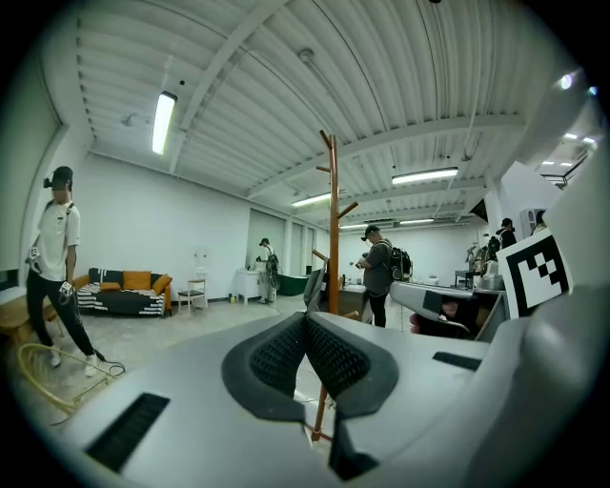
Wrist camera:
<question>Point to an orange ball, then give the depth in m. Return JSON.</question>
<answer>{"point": null, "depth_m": null}</answer>
<question>Please tell me the depth of the surface at (193, 204) as seen from the camera. Report lengths in m. Return JSON.</question>
<answer>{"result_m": 3.32}</answer>
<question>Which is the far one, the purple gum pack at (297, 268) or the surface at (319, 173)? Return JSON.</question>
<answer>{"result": null}</answer>
<question>Find a stand and give the pixel. Return JSON.</question>
<answer>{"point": [333, 229]}</answer>
<question>need distance the surface at (265, 132) to the surface at (230, 196)
Report lengths in m. Return JSON.</question>
<answer>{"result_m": 2.70}</answer>
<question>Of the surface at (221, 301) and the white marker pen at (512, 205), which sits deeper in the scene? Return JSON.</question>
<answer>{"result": null}</answer>
